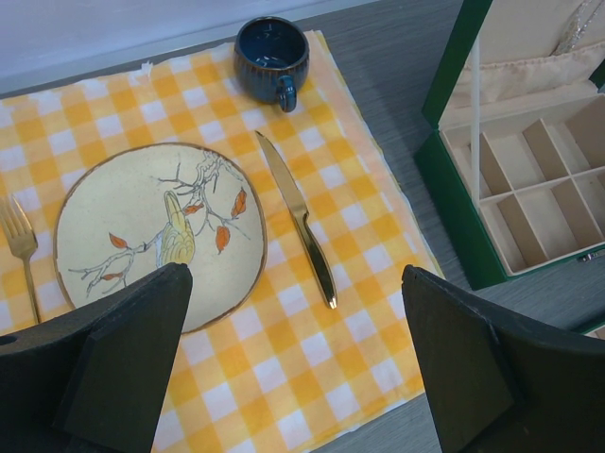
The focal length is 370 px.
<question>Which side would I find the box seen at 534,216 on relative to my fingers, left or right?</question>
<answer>right</answer>
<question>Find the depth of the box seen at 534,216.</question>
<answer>about 17.1 in</answer>
